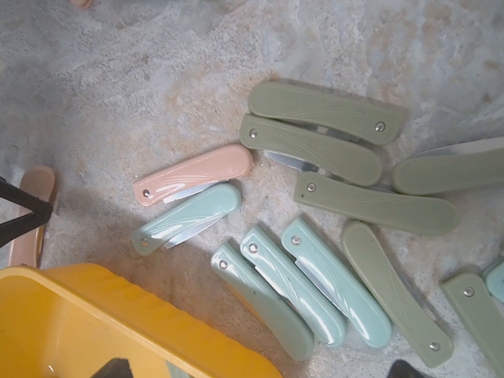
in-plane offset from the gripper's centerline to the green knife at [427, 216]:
11 cm to the right; 1 cm up
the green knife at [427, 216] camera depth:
17 cm
